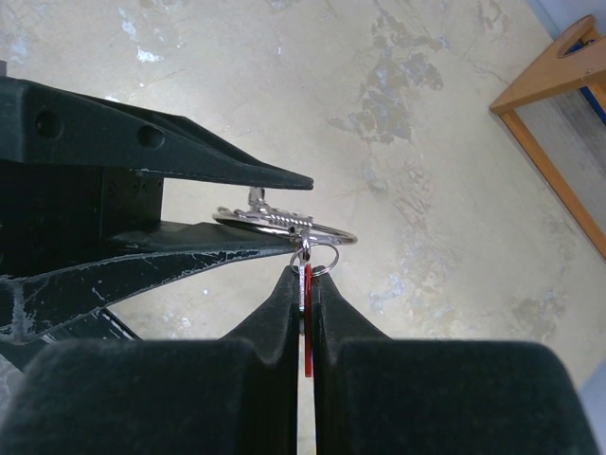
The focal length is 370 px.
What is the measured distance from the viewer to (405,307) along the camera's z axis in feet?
1.722

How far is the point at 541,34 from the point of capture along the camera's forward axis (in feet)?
1.760

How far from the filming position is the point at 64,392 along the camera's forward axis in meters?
0.032

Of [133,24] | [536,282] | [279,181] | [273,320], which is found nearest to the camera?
[273,320]

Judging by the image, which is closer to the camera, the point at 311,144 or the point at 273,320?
the point at 273,320

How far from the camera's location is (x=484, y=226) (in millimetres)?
539

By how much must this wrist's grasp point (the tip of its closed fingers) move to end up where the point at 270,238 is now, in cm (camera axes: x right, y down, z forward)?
(-1.7, -1.3, 2.6)

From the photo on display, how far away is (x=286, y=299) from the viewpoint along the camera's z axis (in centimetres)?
10.5

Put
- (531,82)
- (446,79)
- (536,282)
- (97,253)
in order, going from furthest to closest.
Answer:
(536,282) > (446,79) > (531,82) > (97,253)

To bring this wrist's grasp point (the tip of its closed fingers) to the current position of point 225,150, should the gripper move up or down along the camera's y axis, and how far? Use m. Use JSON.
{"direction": "up", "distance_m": 0.058}

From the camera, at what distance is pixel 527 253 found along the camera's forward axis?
21.87 inches

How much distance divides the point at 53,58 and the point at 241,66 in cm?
21.5

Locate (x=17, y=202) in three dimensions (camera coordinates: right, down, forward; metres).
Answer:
(-0.089, -0.009, 0.112)

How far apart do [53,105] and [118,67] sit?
402mm

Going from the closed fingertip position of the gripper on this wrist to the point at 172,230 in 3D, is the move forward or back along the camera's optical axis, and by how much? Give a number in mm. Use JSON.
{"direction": "forward", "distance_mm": 19}

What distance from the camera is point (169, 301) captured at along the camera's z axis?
46.6cm

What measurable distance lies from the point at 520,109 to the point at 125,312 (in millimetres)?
608

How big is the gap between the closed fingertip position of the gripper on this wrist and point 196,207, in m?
0.348

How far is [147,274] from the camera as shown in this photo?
0.142m

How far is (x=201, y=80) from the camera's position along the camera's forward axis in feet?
1.495

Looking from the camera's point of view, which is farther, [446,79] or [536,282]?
[536,282]

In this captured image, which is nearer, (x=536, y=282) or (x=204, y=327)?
(x=204, y=327)

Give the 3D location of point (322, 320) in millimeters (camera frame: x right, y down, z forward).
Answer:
(3, 21, 89)

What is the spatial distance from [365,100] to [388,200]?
136mm

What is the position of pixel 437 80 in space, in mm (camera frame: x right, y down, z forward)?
(178, -211, 512)

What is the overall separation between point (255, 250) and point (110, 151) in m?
0.071

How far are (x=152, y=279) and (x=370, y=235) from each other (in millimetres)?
393
